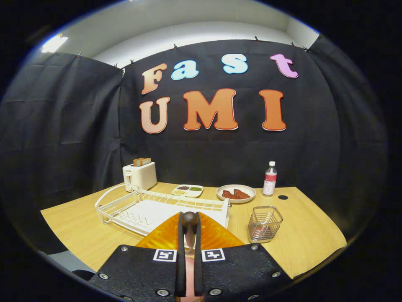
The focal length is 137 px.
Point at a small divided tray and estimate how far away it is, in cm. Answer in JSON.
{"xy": [188, 191], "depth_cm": 69.5}
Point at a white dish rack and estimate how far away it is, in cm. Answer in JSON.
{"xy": [151, 209], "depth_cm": 48.0}
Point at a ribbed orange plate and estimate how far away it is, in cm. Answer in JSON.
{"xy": [163, 237], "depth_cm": 9.1}
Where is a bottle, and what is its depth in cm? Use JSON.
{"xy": [270, 179], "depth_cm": 54.1}
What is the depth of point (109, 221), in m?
0.37
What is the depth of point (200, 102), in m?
0.83
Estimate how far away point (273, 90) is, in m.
0.64
